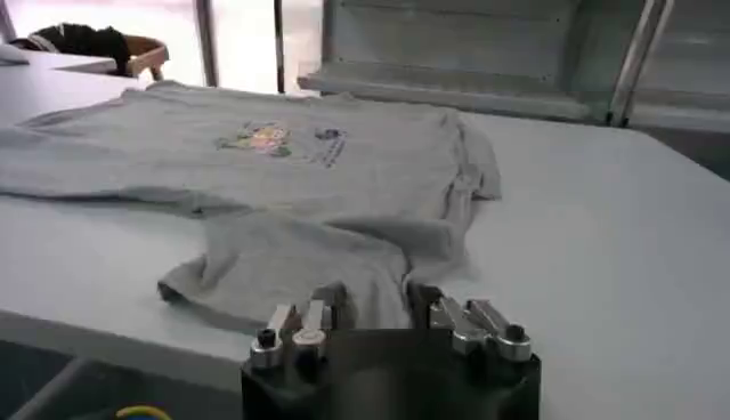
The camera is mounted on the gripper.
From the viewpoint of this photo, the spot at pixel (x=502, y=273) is 0.252m away.
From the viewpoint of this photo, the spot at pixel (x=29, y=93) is 0.655m away.
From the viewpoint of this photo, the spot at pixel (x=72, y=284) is 0.228m away.
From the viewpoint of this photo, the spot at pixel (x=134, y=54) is 1.824m away.
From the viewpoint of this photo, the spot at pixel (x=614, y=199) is 0.353m away.
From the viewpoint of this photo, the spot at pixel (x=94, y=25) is 1.980m away.
